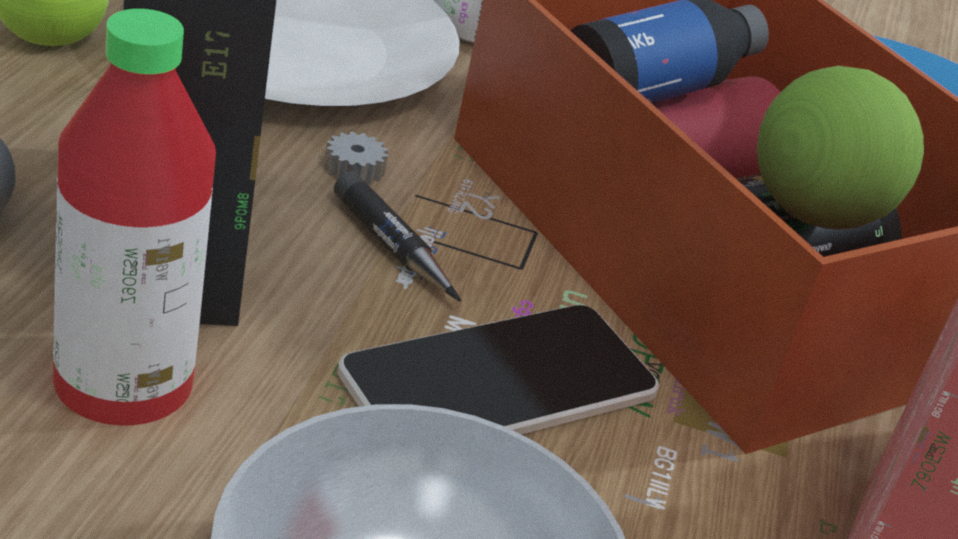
Question: Tell me the distance from the viewpoint to the phone at pixel column 508, row 370. In inches, please. No need to be exact.
Answer: about 29 in

Question: Kindly provide the distance between the bottle at pixel column 676, row 45 and pixel column 498, row 117. In inches, please. No need to be exact.
Answer: about 5 in

Question: What's the camera depth reading for pixel column 552, row 112? In inches, please. No need to be exact.
Answer: about 33 in

Question: camera to the bottle at pixel column 676, row 45 distance pls
In inches, please. No need to be exact.
Answer: about 33 in

Question: Is the gear at pixel column 356, row 156 more than 23 in from where the picture was taken?
Answer: yes

Question: Does the marker at pixel column 391, row 230 fall at a range of less than 40 in from the camera?
Answer: yes

Question: farther from camera: pixel column 174, row 237 or pixel column 208, row 272?
Answer: pixel column 208, row 272

